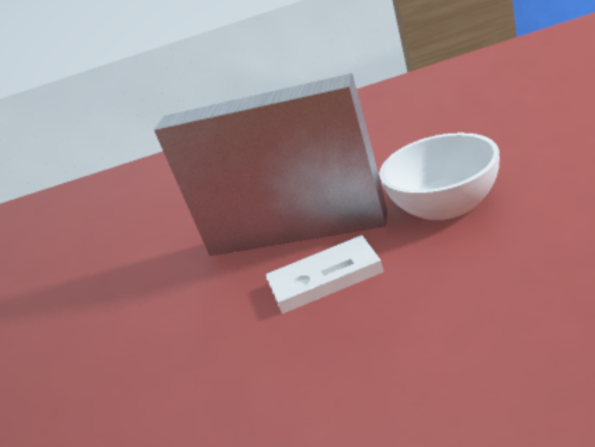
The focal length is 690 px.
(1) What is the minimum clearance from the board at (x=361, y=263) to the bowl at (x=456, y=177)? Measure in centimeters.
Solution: 4.1 cm.
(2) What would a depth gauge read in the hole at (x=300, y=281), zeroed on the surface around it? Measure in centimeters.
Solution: 0.4 cm.
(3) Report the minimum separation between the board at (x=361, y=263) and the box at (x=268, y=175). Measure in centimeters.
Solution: 2.6 cm.
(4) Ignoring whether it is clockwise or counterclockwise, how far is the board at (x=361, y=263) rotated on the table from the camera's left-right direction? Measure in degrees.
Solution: 15 deg.
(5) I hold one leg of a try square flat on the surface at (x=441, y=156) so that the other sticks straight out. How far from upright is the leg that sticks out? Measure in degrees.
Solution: 67 deg.
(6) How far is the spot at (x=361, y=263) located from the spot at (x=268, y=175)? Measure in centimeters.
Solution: 11.7 cm.
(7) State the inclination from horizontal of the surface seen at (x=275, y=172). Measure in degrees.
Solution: 90 deg.
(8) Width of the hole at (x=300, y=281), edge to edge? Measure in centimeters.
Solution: 1.6 cm.
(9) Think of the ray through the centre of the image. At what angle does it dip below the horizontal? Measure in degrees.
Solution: 28 deg.
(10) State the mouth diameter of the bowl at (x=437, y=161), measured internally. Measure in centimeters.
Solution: 9.5 cm.
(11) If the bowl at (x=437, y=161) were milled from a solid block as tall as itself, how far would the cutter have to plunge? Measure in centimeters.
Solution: 3.6 cm.
